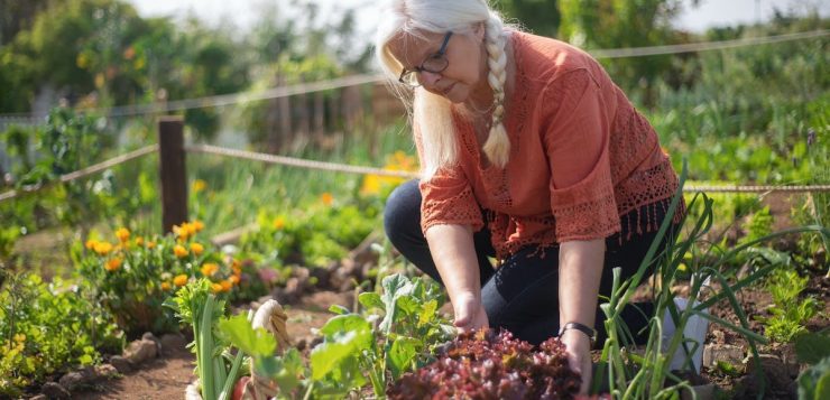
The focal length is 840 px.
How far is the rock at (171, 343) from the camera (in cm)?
292.8
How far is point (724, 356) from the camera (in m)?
2.215
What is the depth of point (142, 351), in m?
2.789
